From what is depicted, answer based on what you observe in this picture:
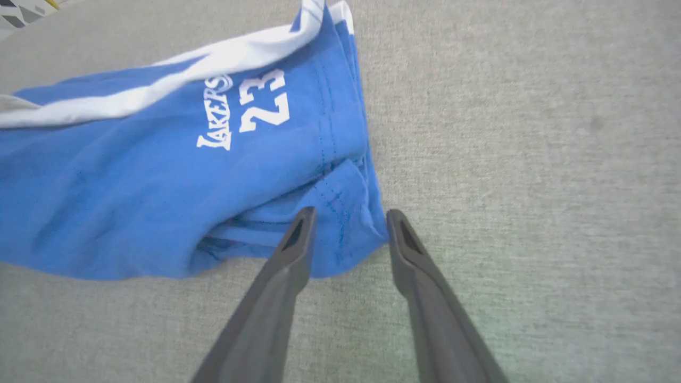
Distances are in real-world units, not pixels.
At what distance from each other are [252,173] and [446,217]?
8.6 cm

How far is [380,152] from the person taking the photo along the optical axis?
13.2cm

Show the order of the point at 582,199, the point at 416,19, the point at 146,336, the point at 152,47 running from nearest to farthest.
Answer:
the point at 582,199 → the point at 146,336 → the point at 416,19 → the point at 152,47

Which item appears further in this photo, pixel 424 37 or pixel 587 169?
pixel 424 37

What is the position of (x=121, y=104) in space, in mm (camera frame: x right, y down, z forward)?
(-132, -52, 155)

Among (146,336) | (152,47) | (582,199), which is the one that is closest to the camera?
(582,199)

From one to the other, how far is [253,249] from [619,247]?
15.2 cm

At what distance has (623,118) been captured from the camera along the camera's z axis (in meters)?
0.110

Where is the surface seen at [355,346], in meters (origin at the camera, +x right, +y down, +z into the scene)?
(0.006, 0.065, 0.109)

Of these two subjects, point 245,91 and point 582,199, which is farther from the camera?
point 245,91

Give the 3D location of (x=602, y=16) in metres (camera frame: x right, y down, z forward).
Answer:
(0.137, -0.091, 0.129)

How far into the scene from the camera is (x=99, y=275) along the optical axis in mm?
137

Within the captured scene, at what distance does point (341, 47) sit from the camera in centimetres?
14.9

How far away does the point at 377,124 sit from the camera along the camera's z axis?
0.448 feet

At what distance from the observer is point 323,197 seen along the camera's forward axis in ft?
0.362

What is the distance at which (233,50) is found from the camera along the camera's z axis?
142mm

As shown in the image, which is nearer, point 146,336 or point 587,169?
point 587,169

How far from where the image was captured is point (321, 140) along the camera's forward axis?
0.111m

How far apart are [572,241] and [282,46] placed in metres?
0.161

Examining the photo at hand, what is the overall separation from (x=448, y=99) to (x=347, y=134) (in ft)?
0.194

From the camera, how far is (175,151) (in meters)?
0.145

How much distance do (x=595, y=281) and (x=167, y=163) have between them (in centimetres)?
20.2

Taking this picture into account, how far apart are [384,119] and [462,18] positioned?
0.078 metres
